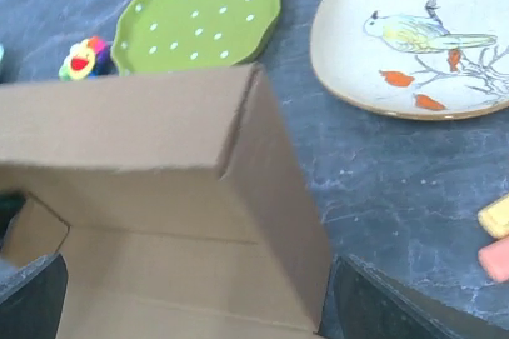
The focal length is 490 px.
Tapping the bird plate @ [453, 18] on its left edge sends it which way, toward the centre or away from the centre of the image? Answer in JSON.
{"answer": "away from the centre"}
Imagine arms parked at each side of the frame. Which arm, right or left, would need to stretch more to reach the bird plate @ [453, 18]? Answer in JSON.
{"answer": "left"}
